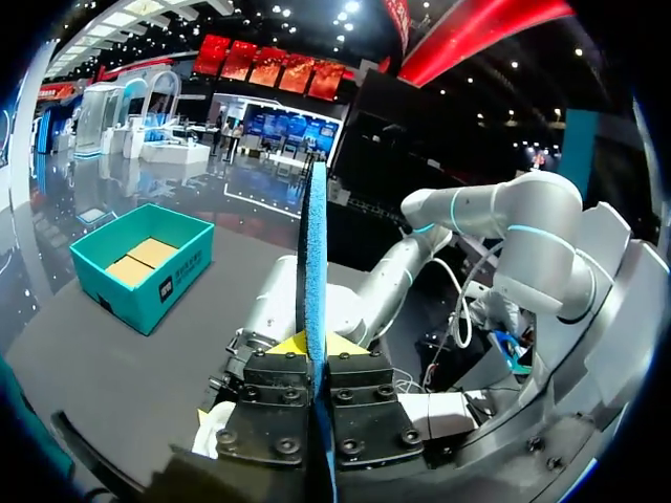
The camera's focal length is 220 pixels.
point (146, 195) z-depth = 2414 millimeters
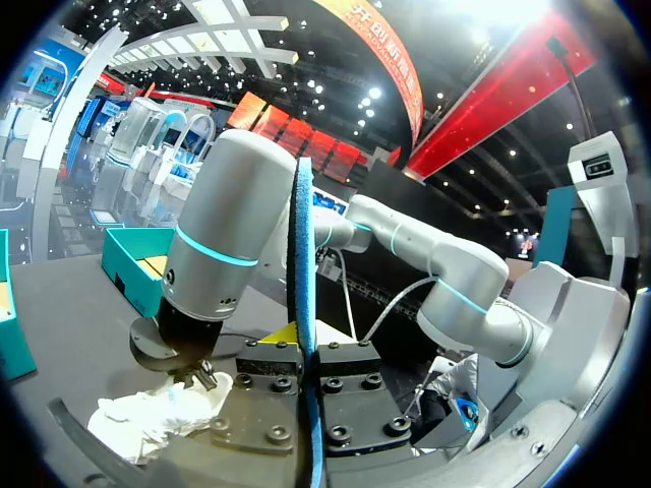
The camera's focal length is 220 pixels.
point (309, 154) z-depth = 6255 millimeters
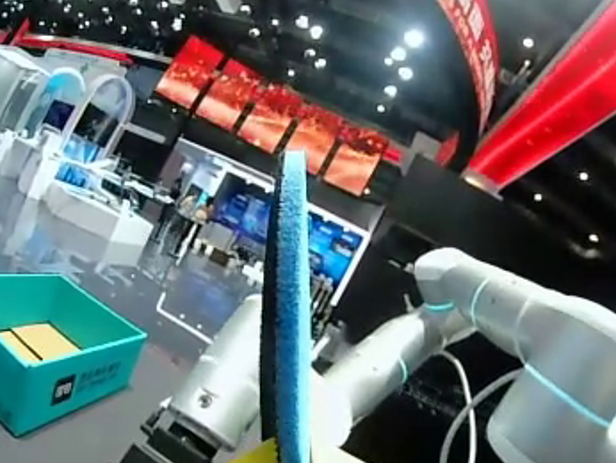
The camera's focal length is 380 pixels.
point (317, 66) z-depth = 6475 millimeters
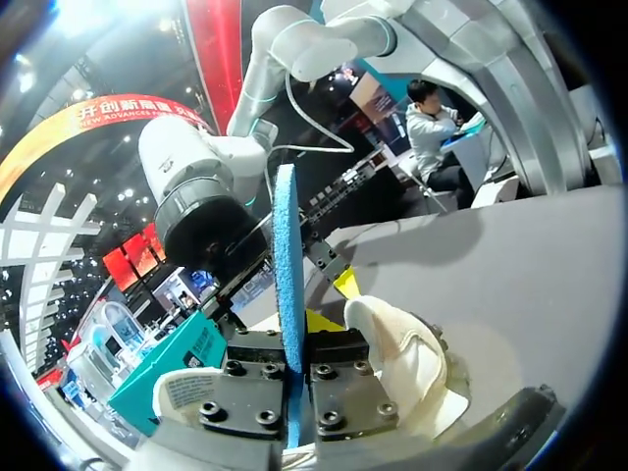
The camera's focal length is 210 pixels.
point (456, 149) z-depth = 800 millimeters
